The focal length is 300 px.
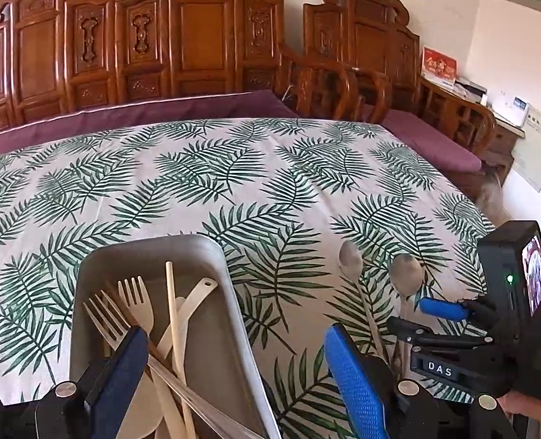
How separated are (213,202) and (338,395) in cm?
27.2

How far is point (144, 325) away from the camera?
210 millimetres

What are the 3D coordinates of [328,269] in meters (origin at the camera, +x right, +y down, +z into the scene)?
(0.063, 0.053, 0.315)

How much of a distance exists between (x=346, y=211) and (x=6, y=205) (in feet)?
1.695

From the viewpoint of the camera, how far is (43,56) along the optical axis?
0.830 metres

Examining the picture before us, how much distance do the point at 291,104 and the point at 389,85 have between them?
1.370 feet

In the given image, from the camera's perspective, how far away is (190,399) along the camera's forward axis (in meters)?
0.168

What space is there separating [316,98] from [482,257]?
0.894 metres

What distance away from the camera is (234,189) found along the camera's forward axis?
1.354 ft

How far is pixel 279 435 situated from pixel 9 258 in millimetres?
352

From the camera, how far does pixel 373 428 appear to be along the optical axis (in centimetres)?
6.8

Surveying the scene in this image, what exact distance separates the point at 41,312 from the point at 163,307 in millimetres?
129

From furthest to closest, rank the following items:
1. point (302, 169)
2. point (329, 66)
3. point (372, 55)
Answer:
point (372, 55), point (329, 66), point (302, 169)

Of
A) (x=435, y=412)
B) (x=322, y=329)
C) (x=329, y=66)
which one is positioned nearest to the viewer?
(x=435, y=412)

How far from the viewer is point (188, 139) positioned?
1.737 feet

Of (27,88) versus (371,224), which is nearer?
(371,224)

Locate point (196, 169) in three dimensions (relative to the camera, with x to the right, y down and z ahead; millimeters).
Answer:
(-111, -78, 442)

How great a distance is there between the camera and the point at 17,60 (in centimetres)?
78.4

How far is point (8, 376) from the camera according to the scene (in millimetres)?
156

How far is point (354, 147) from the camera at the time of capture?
23.41 inches

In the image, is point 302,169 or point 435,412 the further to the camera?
point 302,169

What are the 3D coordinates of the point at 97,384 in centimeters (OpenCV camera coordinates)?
(-5.1, 4.9, 6.9)

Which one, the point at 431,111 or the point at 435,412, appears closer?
the point at 435,412
